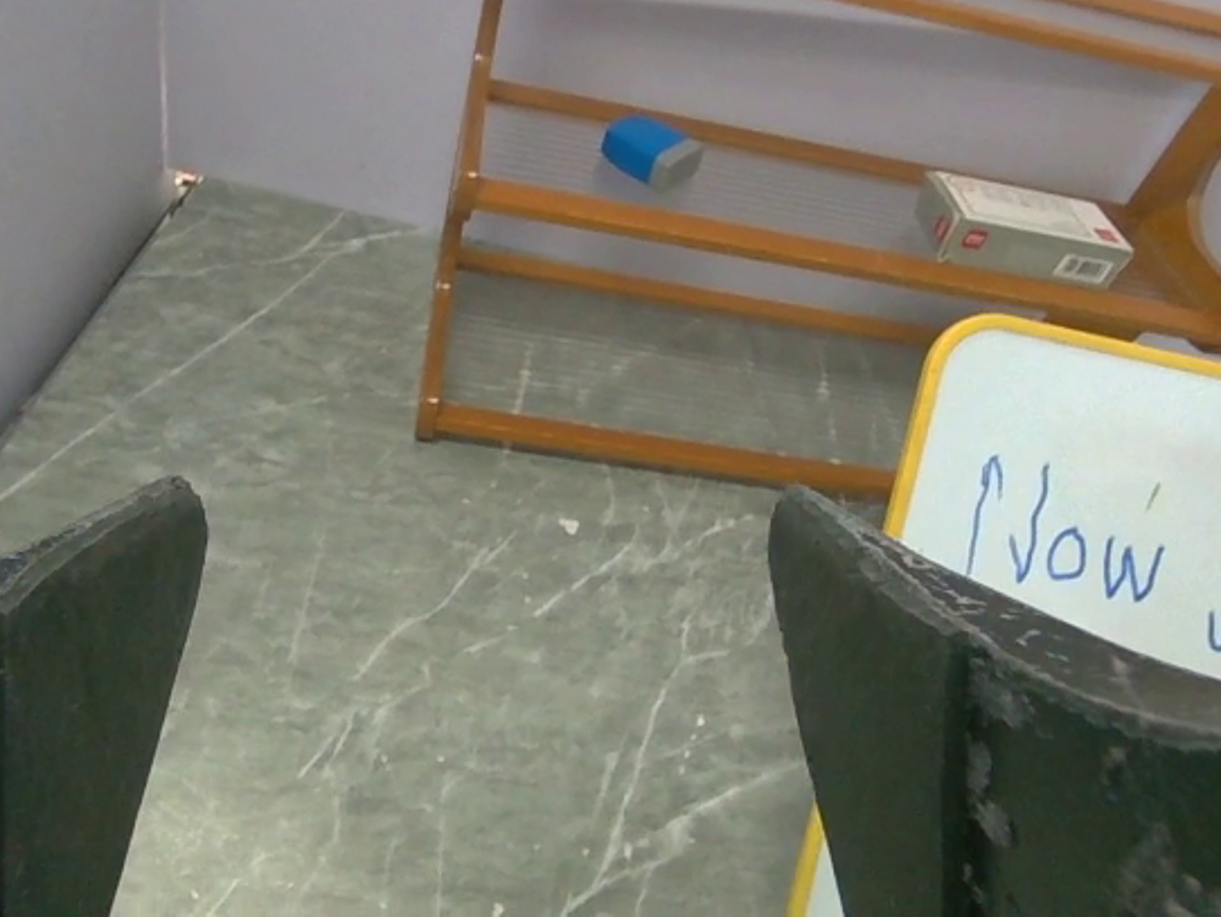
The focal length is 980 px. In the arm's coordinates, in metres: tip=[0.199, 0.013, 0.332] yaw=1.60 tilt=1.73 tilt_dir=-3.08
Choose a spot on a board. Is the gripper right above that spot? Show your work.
Board: pixel (1213, 505)
Going straight down, the gripper lands: below the image
Offset right in the image ≈ 0.311 m
Offset up in the image ≈ 0.156 m
Image right, in the arm's axes = (cos(yaw), sin(yaw)) = (cos(1.60), sin(1.60)) = (-0.029, 1.000)
Image up, in the arm's axes = (-sin(yaw), cos(yaw)) = (-1.000, -0.029)
Move = offset right · image right + offset up · image up = 0.311 · (-0.029, 1.000) + 0.156 · (-1.000, -0.029) = (-0.165, 0.306) m
New position = tip + move = (0.199, 0.013) + (-0.165, 0.306) = (0.034, 0.319) m
Distance to move = √((-0.165)² + 0.306²) = 0.348 m
Lined up (within 0.02 m)? 0.348 ≥ 0.02, so no
